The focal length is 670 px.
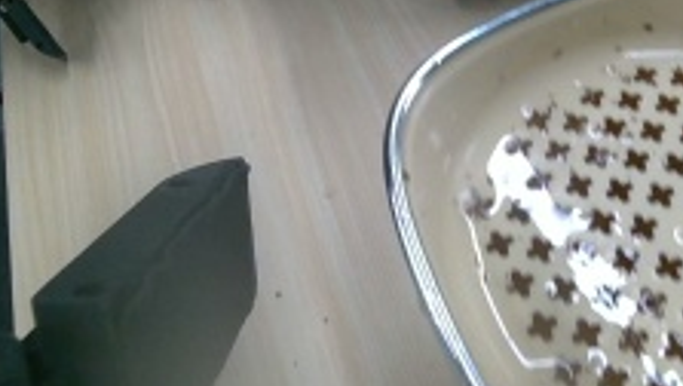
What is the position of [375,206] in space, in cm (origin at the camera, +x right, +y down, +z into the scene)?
(1.7, 0.6, 31.0)

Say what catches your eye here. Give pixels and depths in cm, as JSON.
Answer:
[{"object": "basket", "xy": [653, 231], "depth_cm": 16.8}]

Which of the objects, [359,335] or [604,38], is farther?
[359,335]

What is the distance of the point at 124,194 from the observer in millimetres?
346

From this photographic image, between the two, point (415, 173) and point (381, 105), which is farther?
point (381, 105)

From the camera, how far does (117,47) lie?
0.398m

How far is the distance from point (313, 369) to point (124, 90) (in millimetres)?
194

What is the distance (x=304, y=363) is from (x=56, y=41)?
0.777 feet

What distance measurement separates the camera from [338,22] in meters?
0.372

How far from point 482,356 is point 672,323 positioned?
4.9 cm

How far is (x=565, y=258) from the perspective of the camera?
0.562 feet

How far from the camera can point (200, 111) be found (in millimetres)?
362

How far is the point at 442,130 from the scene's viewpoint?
7.16 inches

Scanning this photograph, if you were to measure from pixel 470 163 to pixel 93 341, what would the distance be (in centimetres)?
13.7

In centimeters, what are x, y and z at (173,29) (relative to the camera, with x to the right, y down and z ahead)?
(-9.5, -9.5, 39.7)

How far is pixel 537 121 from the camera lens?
0.193 metres

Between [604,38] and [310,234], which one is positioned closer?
[604,38]

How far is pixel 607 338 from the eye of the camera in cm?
15.9
